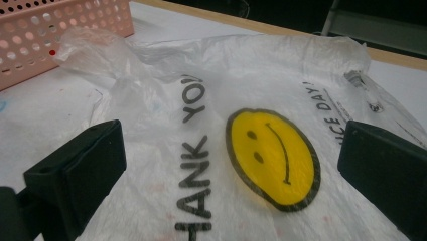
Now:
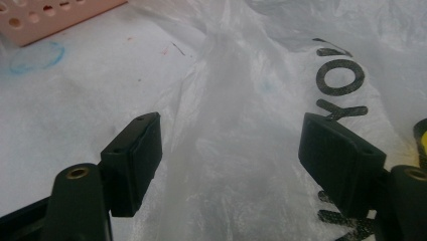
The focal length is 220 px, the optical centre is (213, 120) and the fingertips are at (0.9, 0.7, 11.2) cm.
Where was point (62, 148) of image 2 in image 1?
[8, 165]
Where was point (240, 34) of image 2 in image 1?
[137, 78]
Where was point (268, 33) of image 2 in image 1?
[152, 75]
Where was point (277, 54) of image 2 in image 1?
[159, 86]
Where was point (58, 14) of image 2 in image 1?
[1, 78]
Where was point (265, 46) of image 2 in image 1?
[152, 83]
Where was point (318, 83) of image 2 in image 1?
[183, 99]
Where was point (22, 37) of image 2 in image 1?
out of view
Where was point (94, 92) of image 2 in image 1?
[33, 127]
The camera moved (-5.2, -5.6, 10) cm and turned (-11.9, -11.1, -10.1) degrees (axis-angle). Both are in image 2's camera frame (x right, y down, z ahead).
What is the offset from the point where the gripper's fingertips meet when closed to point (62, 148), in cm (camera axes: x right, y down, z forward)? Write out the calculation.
In image 1: (8, 165)
Lens distortion: small
Without the rotation = (8, 165) rotated by (11.9, 11.1, 10.1) degrees = (76, 88)
Disparity in y = 88 - 148 = -60 px
Pixels from centre = 88 - 120 = -32 px
Depth = (focal length * move down - pixels from centre * move ahead) / disparity = (220 * (-5.6) - (-32) * 10) / (-60) = (-1232 - (-320)) / (-60) = -912 / (-60) = 15.2 cm
Right of the camera = (x - centre x) * depth / focal length = (62 - 213) * 15.2 / 220 = -10.4 cm
Down from the camera = (y - centre y) * depth / focal length = (148 - 120) * 15.2 / 220 = 1.9 cm
Offset = (right, down, depth) - fingertips = (-10.4, 1.9, 15.2) - (0.9, 0.7, 11.2) = (-11.3, 1.2, 4.0) cm
Between the fingers? no
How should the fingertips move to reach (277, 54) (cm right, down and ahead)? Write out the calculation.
In image 1: (159, 86)
Lens distortion: small
Without the rotation = (159, 86) rotated by (11.9, 11.1, 10.1) degrees = (212, 33)
Disparity in x = 212 - 277 = -65 px
Pixels from centre = 212 - 213 = -1 px
Depth = (focal length * move right - pixels from centre * move ahead) / disparity = (220 * (-5.2) - (-1) * 10) / (-65) = (-1144 - (-10)) / (-65) = -1134 / (-65) = 17.4 cm
Right of the camera = (x - centre x) * depth / focal length = (277 - 213) * 17.4 / 220 = 5.1 cm
Down from the camera = (y - centre y) * depth / focal length = (54 - 120) * 17.4 / 220 = -5.2 cm
Offset = (right, down, depth) - fingertips = (5.1, -5.2, 17.4) - (0.9, 0.7, 11.2) = (4.2, -5.9, 6.2) cm
Between the fingers? no
